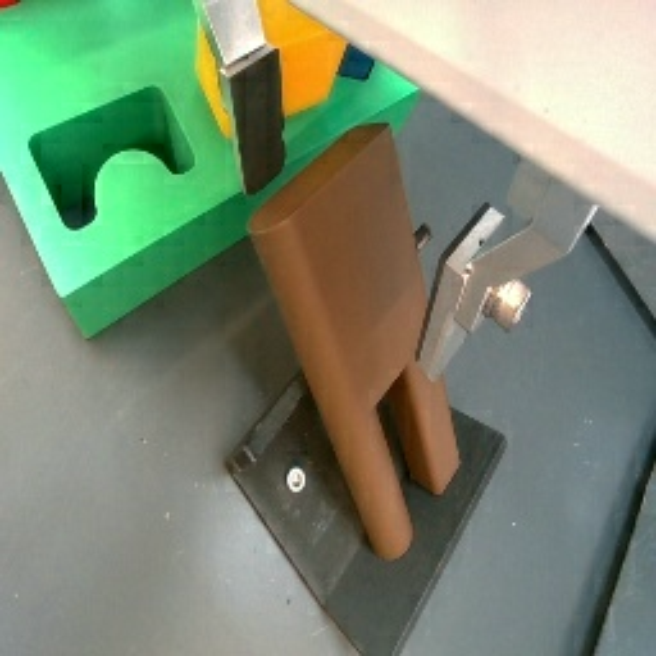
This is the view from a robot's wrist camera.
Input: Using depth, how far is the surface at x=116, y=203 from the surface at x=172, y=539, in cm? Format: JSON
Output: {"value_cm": 12.4}
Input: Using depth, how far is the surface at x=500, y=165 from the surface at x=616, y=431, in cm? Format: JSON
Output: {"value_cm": 18.5}
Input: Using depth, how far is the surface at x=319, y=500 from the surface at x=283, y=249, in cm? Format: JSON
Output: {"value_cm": 12.5}
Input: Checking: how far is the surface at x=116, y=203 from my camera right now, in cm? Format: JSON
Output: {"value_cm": 17.7}
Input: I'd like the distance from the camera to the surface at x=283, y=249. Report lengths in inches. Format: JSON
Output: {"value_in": 5.2}
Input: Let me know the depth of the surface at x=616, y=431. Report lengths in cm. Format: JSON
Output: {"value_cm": 31.3}
